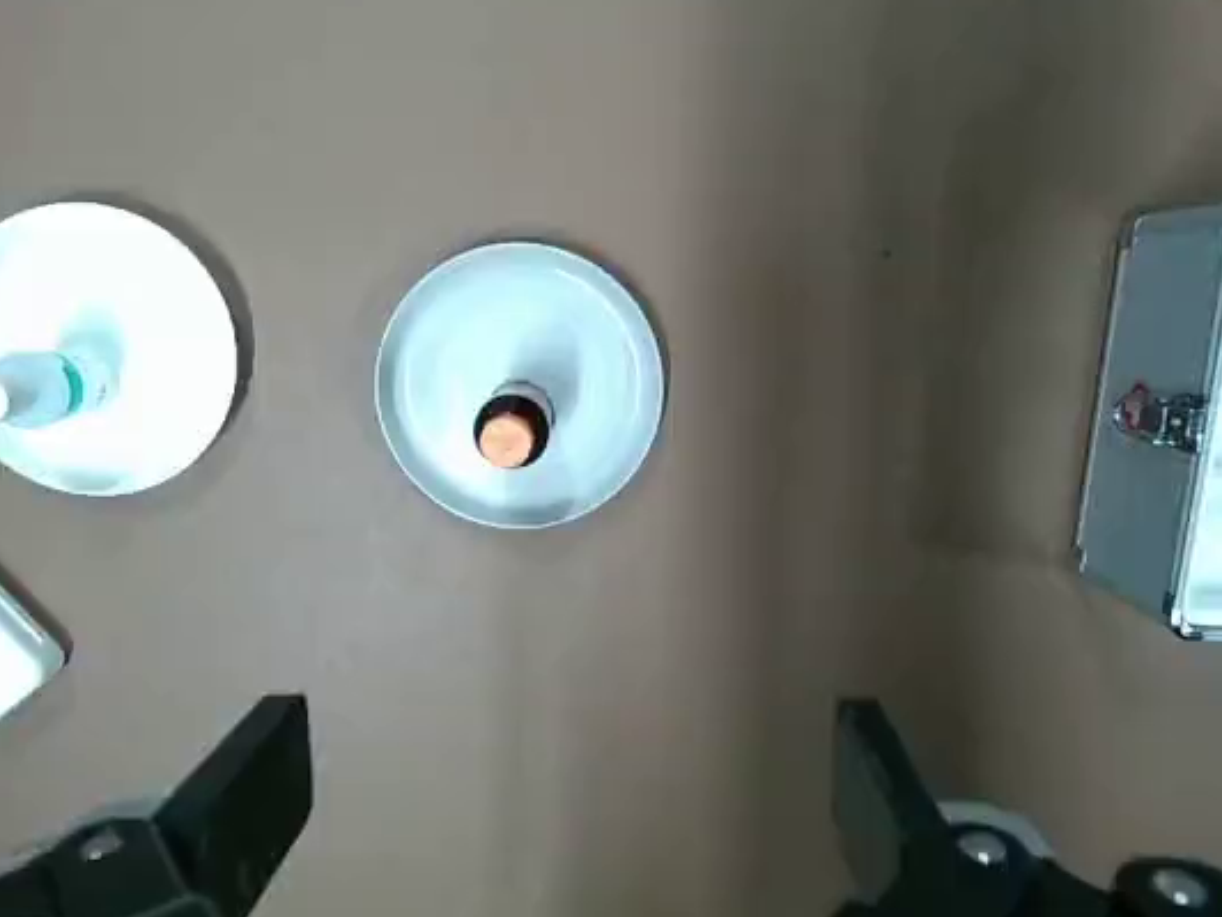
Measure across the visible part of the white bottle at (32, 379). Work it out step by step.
Actual span: about 4.3 cm
Opposite edges: (32, 352), (32, 426)
Span in pixels = 426 - 352 = 74 px
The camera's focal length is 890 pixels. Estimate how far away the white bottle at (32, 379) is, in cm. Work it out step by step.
Depth = focal length * actual span / span in pixels = 890 * 4.3 / 74 = 51.7 cm
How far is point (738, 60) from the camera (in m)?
0.564
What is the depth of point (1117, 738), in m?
0.648
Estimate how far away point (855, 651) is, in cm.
62.8
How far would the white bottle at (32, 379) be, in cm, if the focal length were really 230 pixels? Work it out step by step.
Depth = focal length * actual span / span in pixels = 230 * 4.3 / 74 = 13.4 cm
